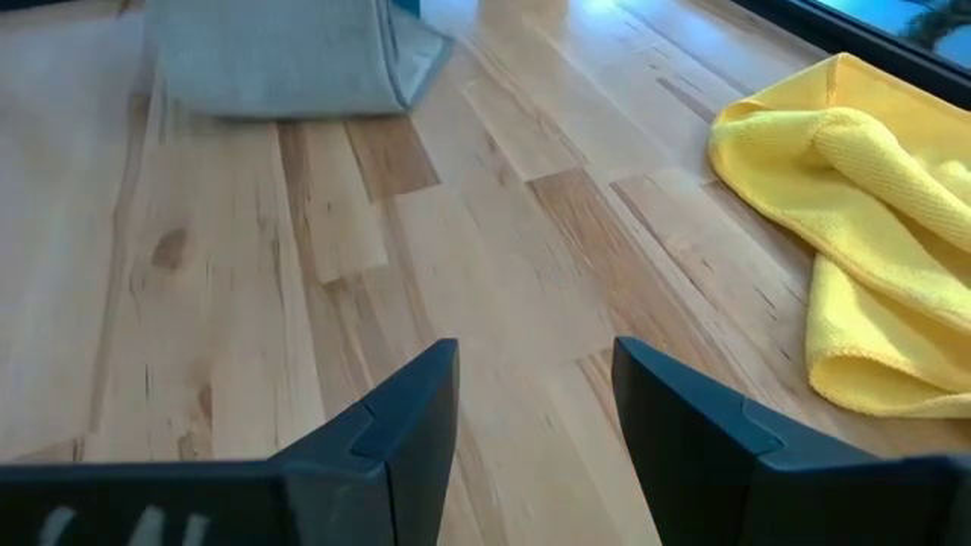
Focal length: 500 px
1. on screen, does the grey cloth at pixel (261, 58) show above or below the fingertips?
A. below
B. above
B
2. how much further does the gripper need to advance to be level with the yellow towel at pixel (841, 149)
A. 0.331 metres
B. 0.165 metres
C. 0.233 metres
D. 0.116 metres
B
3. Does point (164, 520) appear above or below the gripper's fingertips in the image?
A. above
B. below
B
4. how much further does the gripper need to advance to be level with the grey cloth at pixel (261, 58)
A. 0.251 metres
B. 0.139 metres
A
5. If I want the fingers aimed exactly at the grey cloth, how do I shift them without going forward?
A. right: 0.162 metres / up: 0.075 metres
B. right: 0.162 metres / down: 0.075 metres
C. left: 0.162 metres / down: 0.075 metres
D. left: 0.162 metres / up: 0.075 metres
D
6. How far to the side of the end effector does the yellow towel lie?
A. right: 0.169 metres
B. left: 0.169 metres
A
